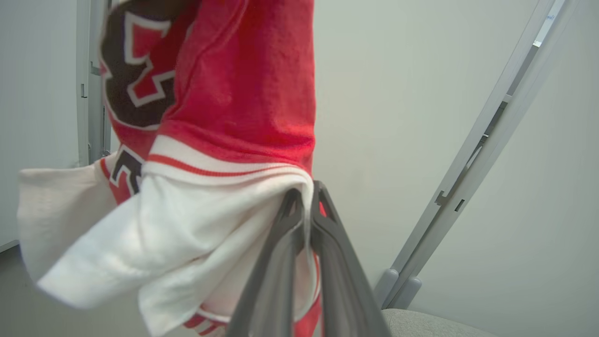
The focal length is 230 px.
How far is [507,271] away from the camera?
1.968ft

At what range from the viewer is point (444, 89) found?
0.509m

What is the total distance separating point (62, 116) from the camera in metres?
0.560

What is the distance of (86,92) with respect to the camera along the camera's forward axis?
0.598 m

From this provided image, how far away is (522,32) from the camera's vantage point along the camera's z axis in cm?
44.3

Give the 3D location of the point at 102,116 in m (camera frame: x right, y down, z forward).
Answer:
(-0.622, -0.218, 0.700)

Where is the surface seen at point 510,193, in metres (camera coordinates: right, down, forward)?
(0.515, 0.019, 0.541)

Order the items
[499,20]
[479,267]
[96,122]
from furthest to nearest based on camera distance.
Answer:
[96,122] > [479,267] > [499,20]

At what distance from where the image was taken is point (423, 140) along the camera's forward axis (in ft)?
1.814

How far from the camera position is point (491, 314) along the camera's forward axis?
2.131 feet

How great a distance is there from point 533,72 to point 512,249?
430 mm

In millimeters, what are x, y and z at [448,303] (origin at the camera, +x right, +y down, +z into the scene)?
(446, 353, 671)

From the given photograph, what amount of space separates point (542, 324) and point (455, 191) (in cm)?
50.8

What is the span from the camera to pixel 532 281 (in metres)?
0.591

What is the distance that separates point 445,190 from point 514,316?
45.8 cm

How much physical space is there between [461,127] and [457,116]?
0.028 metres

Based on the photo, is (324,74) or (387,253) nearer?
(324,74)

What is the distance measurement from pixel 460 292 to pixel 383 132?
52.2 centimetres

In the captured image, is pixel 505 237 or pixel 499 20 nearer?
pixel 499 20

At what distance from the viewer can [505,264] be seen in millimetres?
596

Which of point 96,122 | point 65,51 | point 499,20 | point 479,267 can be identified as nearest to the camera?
point 499,20

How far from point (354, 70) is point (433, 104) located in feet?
0.658
